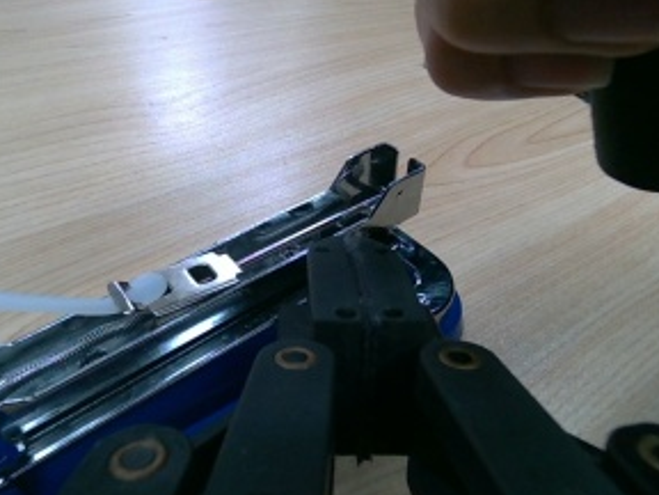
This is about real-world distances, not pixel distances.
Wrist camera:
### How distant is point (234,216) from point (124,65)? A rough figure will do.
16 cm

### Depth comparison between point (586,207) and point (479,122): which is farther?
point (479,122)

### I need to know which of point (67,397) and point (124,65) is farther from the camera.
point (124,65)

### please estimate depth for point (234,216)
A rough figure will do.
17 cm

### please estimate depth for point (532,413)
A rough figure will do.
6 cm

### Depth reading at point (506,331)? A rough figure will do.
14 cm

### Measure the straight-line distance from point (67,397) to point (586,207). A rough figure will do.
18 cm

